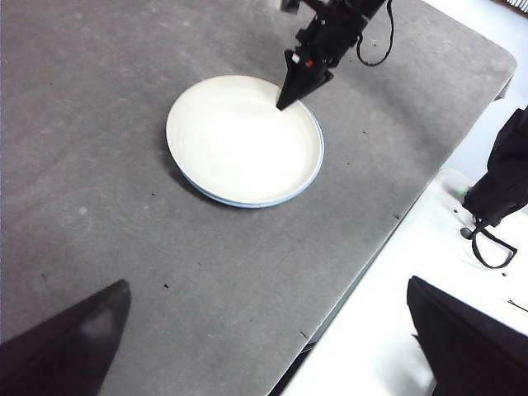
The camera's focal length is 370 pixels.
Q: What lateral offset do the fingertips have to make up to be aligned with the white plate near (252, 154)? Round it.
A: Around 3 centimeters left.
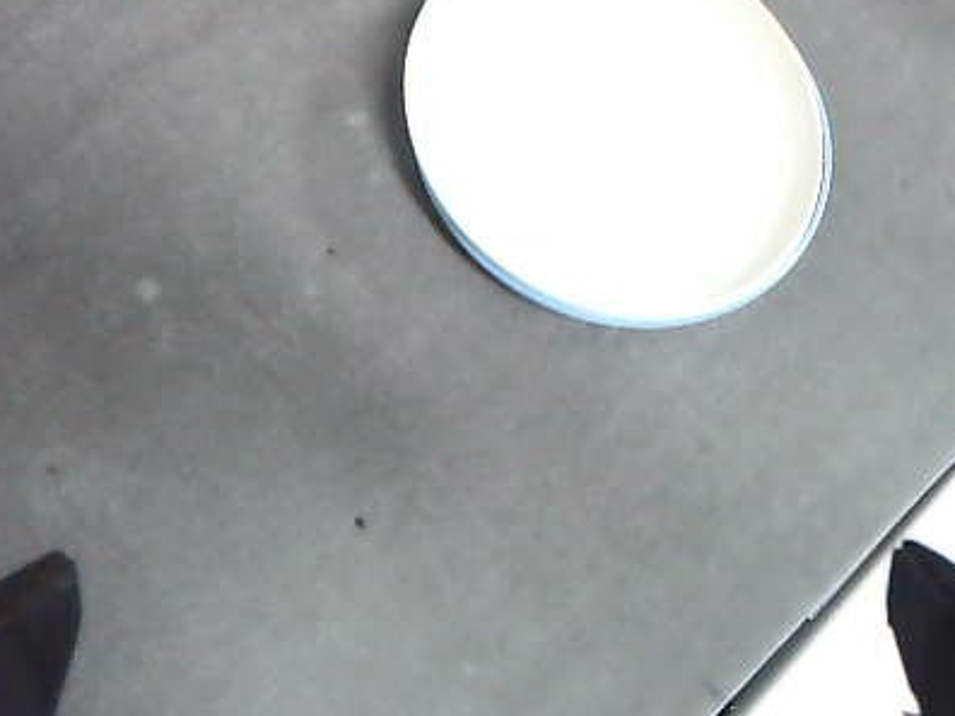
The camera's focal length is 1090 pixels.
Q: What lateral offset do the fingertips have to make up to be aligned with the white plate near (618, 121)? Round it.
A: Around 6 centimeters right.
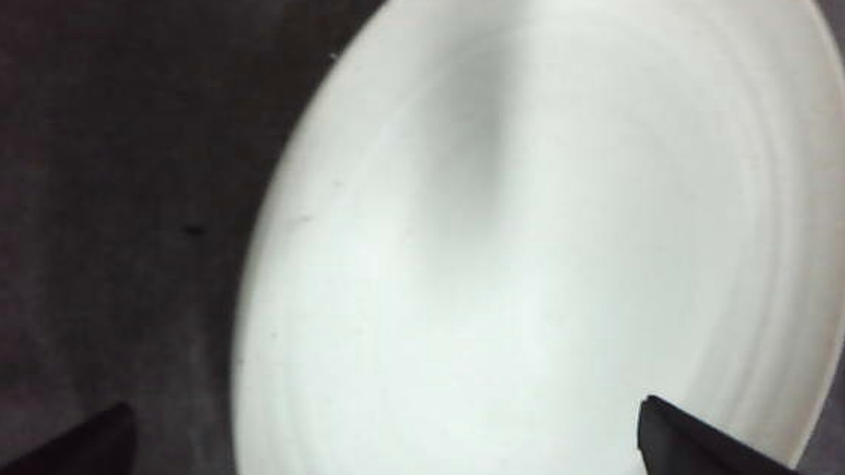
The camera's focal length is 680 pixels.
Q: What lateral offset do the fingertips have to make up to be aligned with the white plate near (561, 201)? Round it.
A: Around 5 centimeters right.
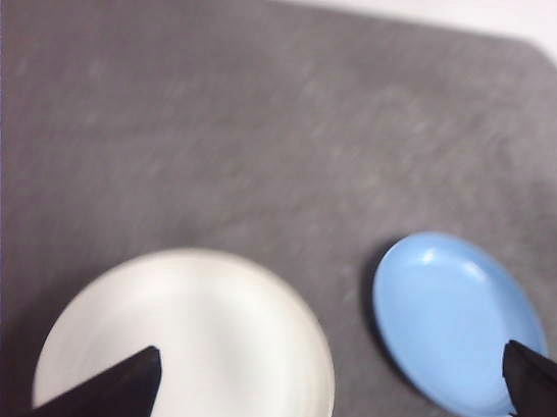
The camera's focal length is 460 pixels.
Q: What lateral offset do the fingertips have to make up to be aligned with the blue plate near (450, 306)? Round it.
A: Around 12 centimeters right.
